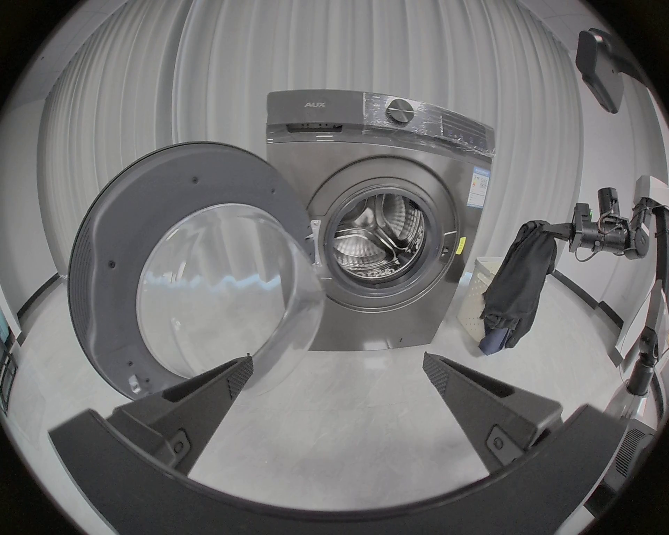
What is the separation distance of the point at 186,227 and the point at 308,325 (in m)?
0.264

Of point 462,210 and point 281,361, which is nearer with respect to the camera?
point 281,361

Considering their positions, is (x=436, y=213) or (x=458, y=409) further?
(x=436, y=213)

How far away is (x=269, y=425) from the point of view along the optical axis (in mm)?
436

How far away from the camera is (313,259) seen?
45.3 centimetres

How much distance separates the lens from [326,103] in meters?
0.306

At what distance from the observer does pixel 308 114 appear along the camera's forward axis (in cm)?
31.2

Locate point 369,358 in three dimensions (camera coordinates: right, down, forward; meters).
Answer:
(0.145, 0.374, 0.684)

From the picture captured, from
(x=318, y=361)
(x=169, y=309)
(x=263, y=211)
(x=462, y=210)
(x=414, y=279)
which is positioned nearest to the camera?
(x=169, y=309)

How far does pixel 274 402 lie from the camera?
1.667 feet

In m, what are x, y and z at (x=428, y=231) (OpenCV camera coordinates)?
(0.274, -0.104, 0.484)

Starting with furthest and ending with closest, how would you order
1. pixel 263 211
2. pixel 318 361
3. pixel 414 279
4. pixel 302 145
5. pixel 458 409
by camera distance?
pixel 318 361 → pixel 414 279 → pixel 302 145 → pixel 263 211 → pixel 458 409

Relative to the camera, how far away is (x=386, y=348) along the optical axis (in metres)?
0.700

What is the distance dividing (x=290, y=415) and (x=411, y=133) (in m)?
0.858

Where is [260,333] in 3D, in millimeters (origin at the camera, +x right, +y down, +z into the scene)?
(-147, 132, 335)

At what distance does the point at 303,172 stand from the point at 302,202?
71mm

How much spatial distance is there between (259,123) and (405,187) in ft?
2.572

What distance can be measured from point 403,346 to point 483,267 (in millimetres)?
499

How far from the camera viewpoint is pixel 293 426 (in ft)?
1.452

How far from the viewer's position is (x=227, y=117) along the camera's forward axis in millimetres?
650

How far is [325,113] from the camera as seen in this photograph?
0.313 meters

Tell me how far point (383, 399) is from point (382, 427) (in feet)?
0.336
